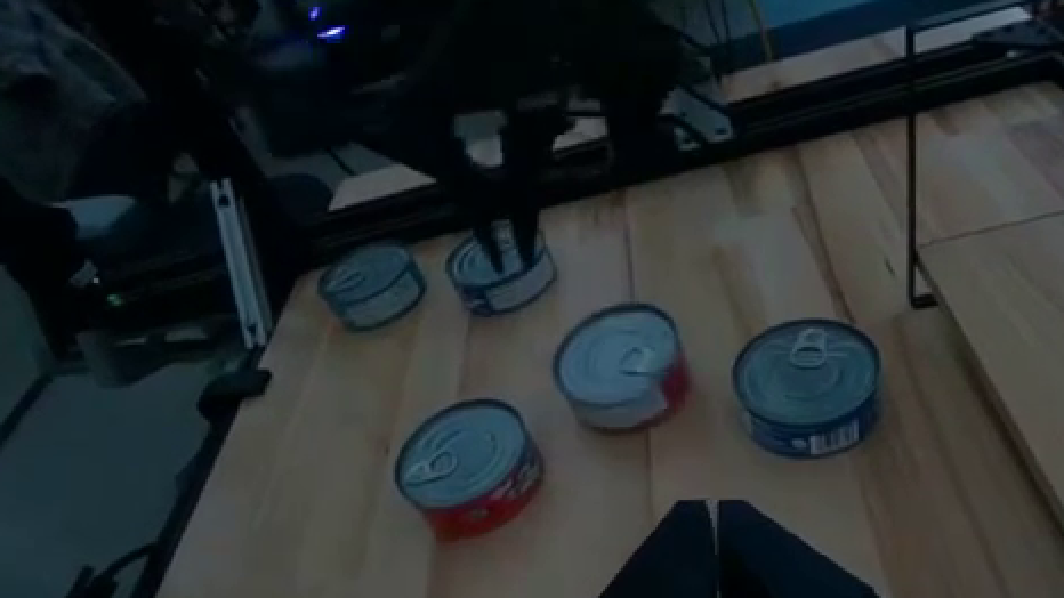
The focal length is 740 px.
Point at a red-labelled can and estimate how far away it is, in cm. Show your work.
Position in the image: (466, 466)
Edge pixels: (410, 498), (531, 438)
Size in the image = √((531 - 410)² + (498 - 438)²) = 135 px
True size ≈ 7.9 cm
Distance = focal length × true size / size in the image = 740 × 7.9 / 135 = 43.3 cm
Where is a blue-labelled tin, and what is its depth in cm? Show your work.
Position in the image: (371, 286)
Edge pixels: (330, 307), (414, 265)
Size in the image = √((414 - 330)² + (307 - 265)²) = 94 px
True size ≈ 7.8 cm
Distance = focal length × true size / size in the image = 740 × 7.8 / 94 = 61.4 cm
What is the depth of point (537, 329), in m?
0.574
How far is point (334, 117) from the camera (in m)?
0.318
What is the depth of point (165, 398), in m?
2.134
